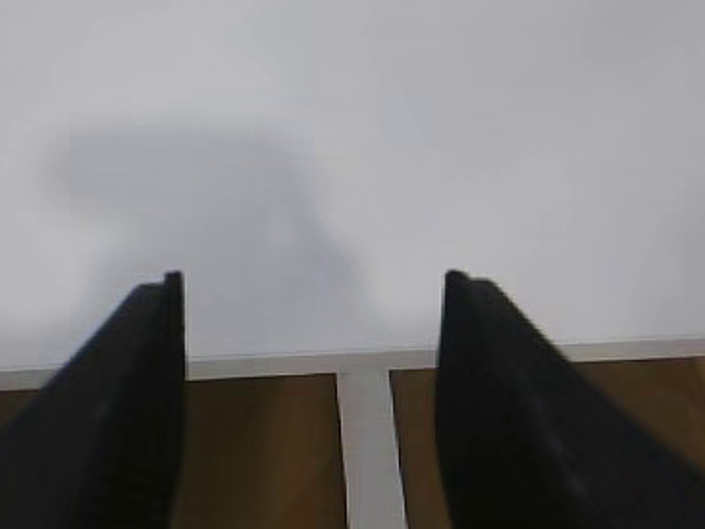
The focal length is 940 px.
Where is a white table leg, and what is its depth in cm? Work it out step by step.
Position in the image: (361, 445)
Edges: (348, 510), (404, 505)
Size in pixels = √((404 − 348)² + (510 − 505)²) = 56 px
Physical size ≈ 6.2 cm
Depth = focal length × physical size / size in pixels = 940 × 6.2 / 56 = 104.1 cm
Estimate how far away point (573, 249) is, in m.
0.36
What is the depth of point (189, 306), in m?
0.34
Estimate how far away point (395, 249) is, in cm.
35.5
